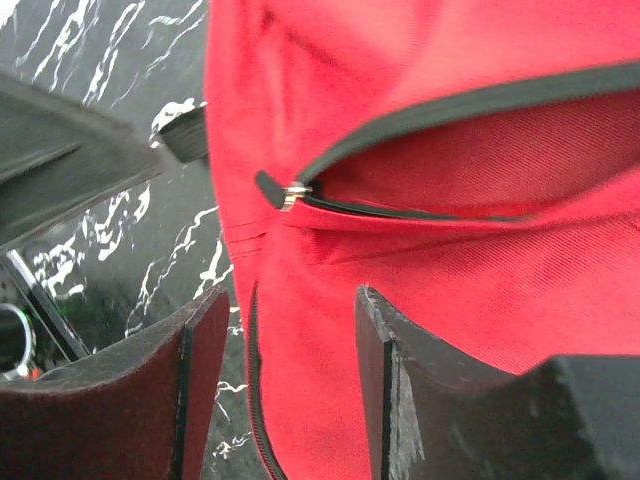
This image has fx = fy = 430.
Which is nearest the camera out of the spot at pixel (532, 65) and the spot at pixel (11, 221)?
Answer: The spot at pixel (532, 65).
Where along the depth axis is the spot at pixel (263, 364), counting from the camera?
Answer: 228 millimetres.
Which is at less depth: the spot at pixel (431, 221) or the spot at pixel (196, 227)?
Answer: The spot at pixel (431, 221).
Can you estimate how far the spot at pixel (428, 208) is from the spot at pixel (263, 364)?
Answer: 117 millimetres.
